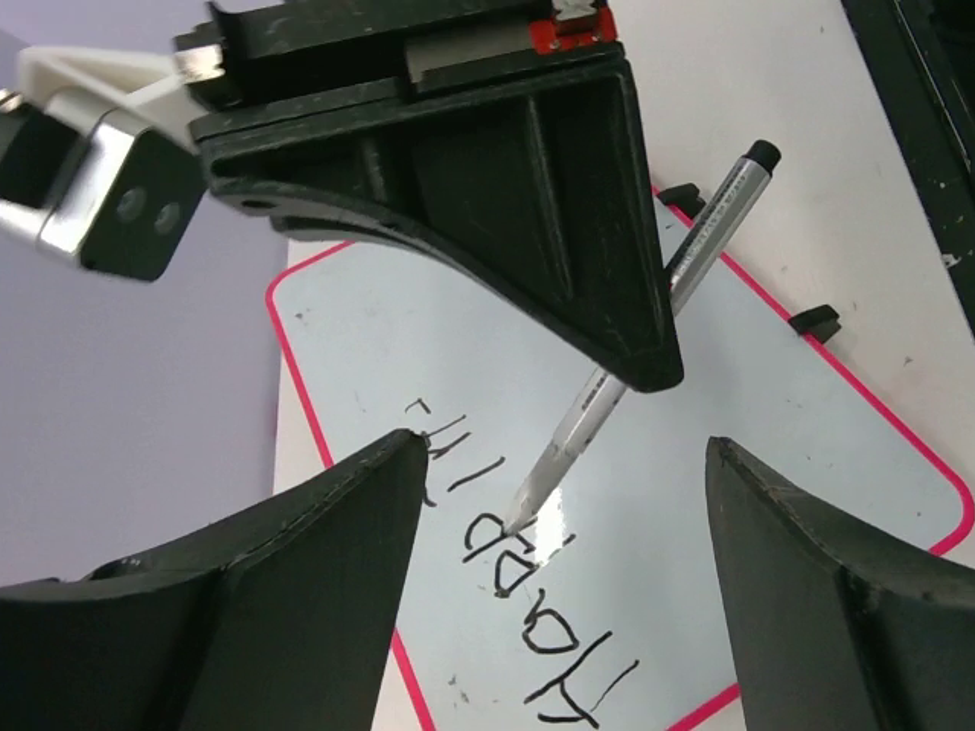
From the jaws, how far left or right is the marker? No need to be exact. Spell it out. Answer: Right: five centimetres
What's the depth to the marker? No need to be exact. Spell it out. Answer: Eighteen centimetres
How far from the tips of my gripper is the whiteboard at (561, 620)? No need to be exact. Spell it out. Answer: Twenty-one centimetres
